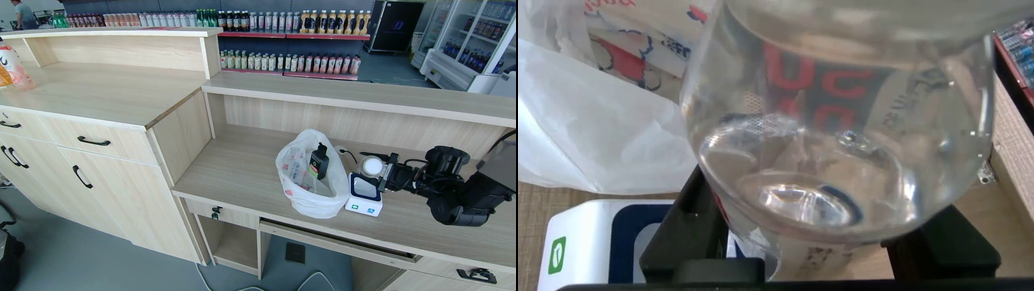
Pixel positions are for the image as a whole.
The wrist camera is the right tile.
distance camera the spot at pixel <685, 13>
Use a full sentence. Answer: The camera sees the spot at pixel <685, 13> at a depth of 284 millimeters.
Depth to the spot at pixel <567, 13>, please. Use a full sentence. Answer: The distance from the camera to the spot at pixel <567, 13> is 209 millimeters.
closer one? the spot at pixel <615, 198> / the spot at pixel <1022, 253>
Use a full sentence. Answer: For the spot at pixel <615, 198> versus the spot at pixel <1022, 253>, closer to the camera is the spot at pixel <615, 198>.
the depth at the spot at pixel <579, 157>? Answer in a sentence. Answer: The camera's distance to the spot at pixel <579, 157> comes out to 128 millimeters.
